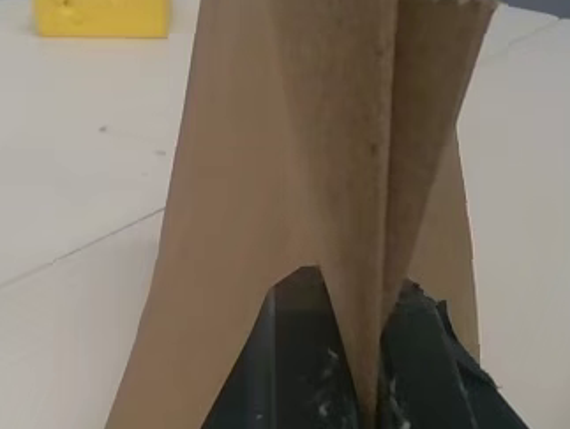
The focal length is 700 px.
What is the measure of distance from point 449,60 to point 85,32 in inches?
20.73

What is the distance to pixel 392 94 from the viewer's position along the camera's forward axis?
0.06 meters

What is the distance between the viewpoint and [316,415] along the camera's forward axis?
0.06 meters

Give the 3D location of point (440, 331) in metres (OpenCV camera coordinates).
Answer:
(0.016, 0.012, 0.070)

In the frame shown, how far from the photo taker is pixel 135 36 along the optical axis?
0.55 m

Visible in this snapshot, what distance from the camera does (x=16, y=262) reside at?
0.905 ft

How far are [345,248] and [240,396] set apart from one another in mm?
17

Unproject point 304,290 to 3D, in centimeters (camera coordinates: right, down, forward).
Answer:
(0.2, 0.8, 7.4)

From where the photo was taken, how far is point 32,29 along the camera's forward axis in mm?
556

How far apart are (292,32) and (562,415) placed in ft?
0.62

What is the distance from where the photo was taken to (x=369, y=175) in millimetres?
63

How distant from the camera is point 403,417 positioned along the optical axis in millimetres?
62

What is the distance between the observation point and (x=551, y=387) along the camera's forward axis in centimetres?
22.4

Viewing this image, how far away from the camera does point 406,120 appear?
2.41 inches

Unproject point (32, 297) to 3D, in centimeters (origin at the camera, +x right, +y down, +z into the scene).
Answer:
(-9.4, 3.1, 25.7)

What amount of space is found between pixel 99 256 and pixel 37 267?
2.4 centimetres
